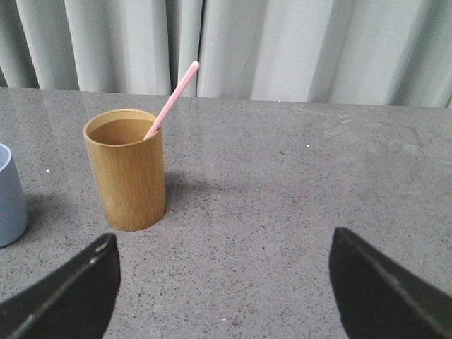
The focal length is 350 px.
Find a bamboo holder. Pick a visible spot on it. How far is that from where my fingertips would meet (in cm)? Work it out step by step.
Where the fingertips would meet: pixel (232, 256), depth ≈ 11.7 cm
Bamboo holder: pixel (128, 162), depth ≈ 36.3 cm
Forward = object depth − fingertip depth = 36.3 − 11.7 = 24.6 cm
Right of the fingertips ≈ -10.3 cm
Down from the fingertips ≈ -3.0 cm
Straight-line distance = √(forward² + right² + down²) = √(24.6² + (-10.3)² + (-3.0)²) = 26.8 cm
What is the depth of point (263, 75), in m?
0.73
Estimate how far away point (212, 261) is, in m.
0.40
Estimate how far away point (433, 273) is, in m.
0.40
